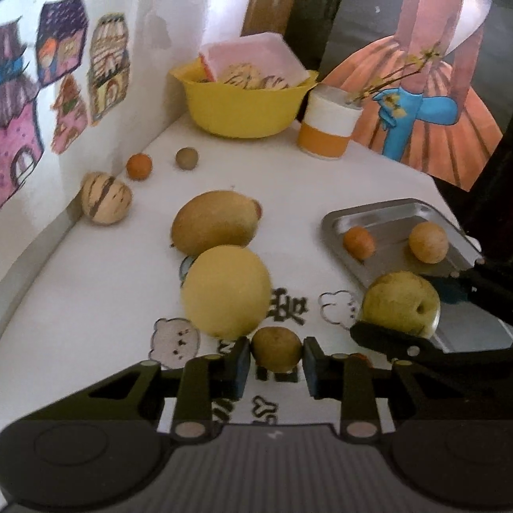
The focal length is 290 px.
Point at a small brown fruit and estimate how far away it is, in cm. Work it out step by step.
Location: (276, 347)
Opposite edges: (272, 372), (279, 326)
Span in pixels = sqrt((279 - 272)^2 + (372 - 326)^2) = 47 px
Actual span ≈ 2.3 cm
Distance = focal length * actual span / span in pixels = 290 * 2.3 / 47 = 14.2 cm
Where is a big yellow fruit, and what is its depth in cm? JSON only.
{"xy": [226, 291], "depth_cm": 16.0}
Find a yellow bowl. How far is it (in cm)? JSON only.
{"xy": [242, 107], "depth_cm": 33.0}
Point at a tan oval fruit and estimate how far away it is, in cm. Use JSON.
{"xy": [213, 222], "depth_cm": 19.9}
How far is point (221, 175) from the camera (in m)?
0.325
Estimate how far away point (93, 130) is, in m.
0.197
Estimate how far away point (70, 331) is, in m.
0.160
